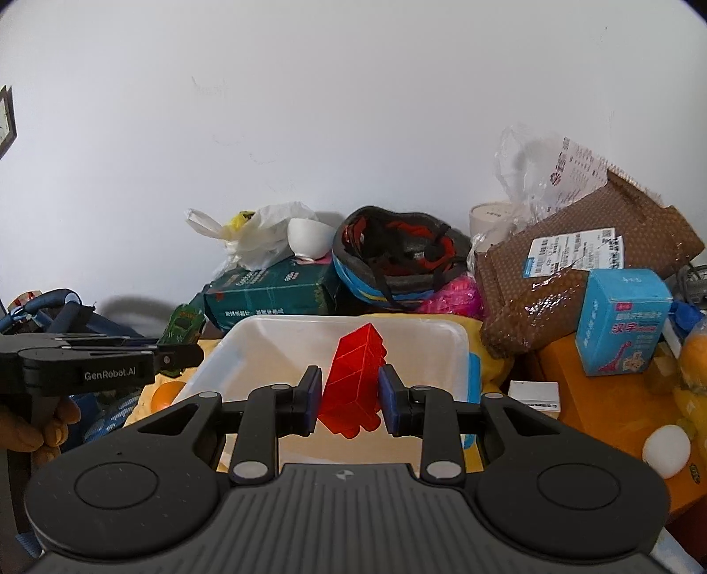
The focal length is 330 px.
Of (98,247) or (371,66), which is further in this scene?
(98,247)

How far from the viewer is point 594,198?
1.247 feet

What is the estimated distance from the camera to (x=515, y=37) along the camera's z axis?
0.418m

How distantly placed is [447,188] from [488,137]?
137 mm

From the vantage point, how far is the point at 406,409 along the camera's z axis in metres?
0.097

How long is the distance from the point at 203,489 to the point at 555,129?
72.3 cm

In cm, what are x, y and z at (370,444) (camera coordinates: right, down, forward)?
(2.2, 18.0, 37.3)

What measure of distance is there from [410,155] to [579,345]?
1.532ft

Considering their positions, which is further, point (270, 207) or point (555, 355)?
point (270, 207)

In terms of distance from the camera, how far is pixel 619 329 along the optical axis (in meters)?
0.236

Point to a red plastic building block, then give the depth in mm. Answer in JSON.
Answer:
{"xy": [355, 375], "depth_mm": 134}

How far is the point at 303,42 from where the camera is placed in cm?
50.2

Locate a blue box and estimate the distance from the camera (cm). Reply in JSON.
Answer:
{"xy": [623, 321], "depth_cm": 23.1}

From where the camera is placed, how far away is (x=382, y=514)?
0.046 meters

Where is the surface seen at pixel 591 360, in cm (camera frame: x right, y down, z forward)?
(24.7, 6.5, 27.0)

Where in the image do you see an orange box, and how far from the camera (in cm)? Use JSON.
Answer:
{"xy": [617, 402], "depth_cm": 23.7}

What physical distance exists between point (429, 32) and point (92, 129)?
93.4cm

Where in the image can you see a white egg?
(666, 451)

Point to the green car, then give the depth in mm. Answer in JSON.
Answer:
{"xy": [184, 328], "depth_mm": 240}

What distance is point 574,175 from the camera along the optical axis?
0.441 meters

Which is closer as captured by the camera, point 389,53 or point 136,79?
point 389,53

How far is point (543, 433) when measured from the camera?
0.068m
